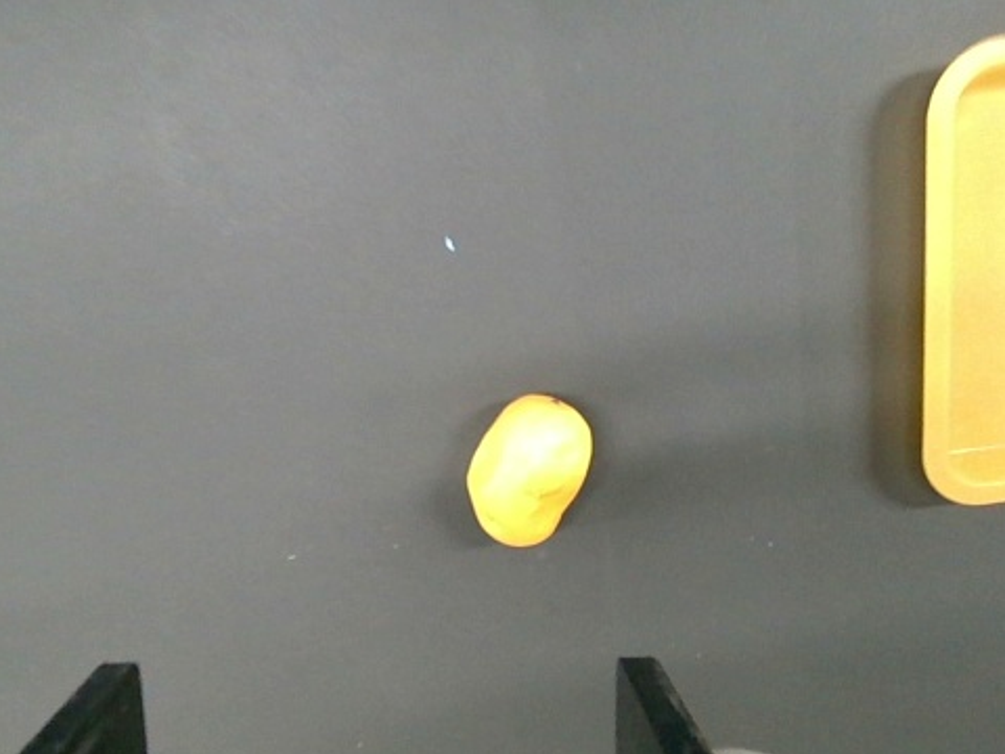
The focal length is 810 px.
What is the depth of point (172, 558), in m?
0.512
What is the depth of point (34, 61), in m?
0.442
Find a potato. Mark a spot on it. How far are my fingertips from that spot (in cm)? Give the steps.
Where the fingertips would meet: at (382, 713), depth: about 16.4 cm
Potato: at (532, 459), depth: about 44.3 cm
Forward = object depth - fingertip depth = 44.3 - 16.4 = 27.9 cm
Right of the fingertips: about 6.4 cm
Down from the fingertips: about -3.4 cm
Total distance = sqrt(forward^2 + right^2 + down^2) = sqrt(27.9^2 + 6.4^2 + (-3.4)^2) = 28.8 cm
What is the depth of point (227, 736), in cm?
54.2
